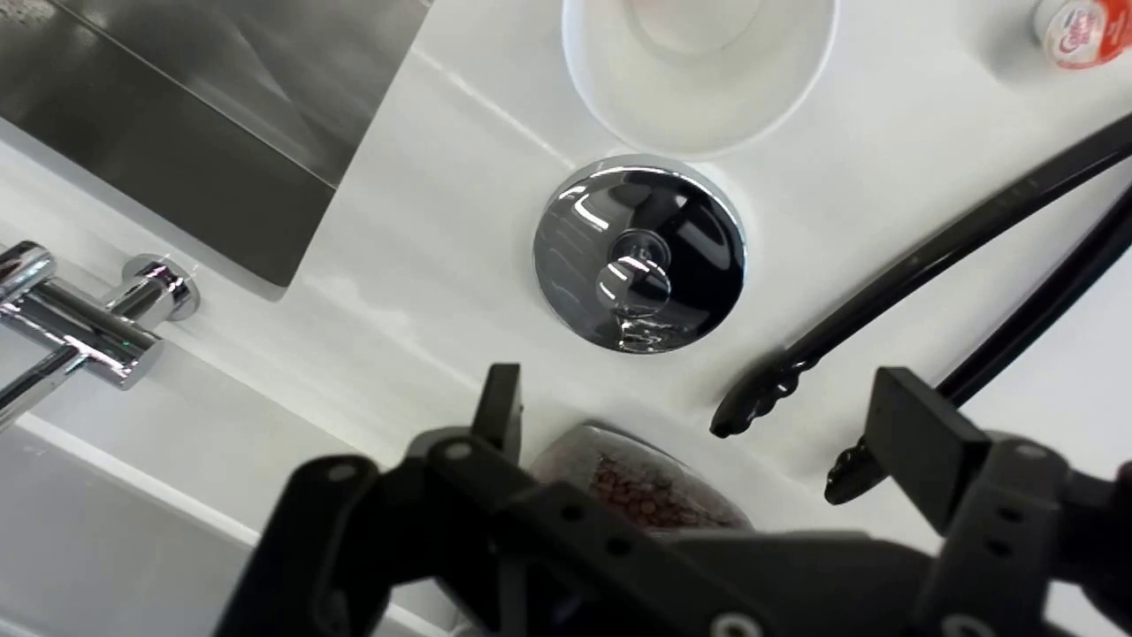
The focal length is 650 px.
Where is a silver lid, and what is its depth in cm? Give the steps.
Position in the image: (638, 237)
Edges: (534, 253), (745, 253)
Apparent size = 745 − 534 = 211 px
Physical size ≈ 12.5 cm
Distance from the camera = focal length × physical size / apparent size = 650 × 12.5 / 211 = 38.5 cm
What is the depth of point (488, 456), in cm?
11.3
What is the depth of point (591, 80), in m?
0.231
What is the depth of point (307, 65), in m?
0.520
